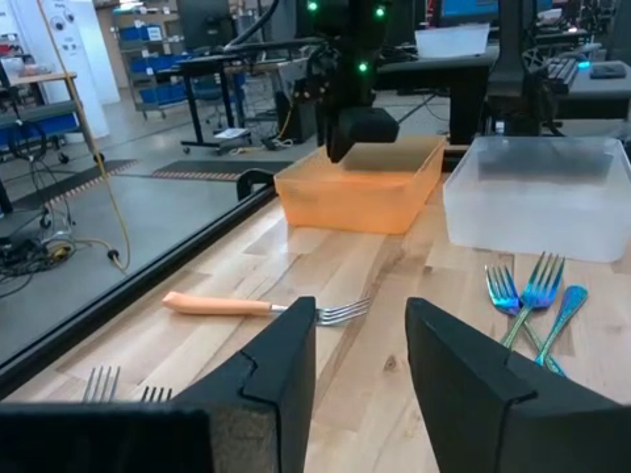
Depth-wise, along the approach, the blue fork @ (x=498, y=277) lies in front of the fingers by 28cm.
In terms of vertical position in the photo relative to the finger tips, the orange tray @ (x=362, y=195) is further up.
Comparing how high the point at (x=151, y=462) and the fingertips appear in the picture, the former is lower.
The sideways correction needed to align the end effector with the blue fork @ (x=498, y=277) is 16cm right.
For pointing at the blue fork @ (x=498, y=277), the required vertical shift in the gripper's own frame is down.
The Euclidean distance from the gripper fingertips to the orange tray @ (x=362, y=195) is 41cm.
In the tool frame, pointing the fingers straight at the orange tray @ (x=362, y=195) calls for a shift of 4cm right and 7cm down.
